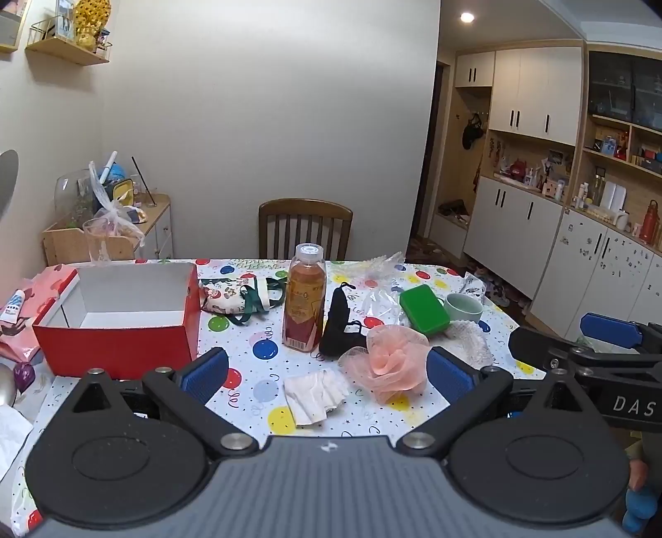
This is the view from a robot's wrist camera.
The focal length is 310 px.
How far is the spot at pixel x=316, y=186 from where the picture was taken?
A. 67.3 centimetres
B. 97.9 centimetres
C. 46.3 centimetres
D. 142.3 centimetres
D
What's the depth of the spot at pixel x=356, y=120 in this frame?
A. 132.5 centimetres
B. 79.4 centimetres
A
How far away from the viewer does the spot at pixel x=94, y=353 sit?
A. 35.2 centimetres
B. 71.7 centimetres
A
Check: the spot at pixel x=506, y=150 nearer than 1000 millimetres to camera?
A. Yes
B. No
B
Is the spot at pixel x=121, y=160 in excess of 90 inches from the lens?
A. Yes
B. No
B
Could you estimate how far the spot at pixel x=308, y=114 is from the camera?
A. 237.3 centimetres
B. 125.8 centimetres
B
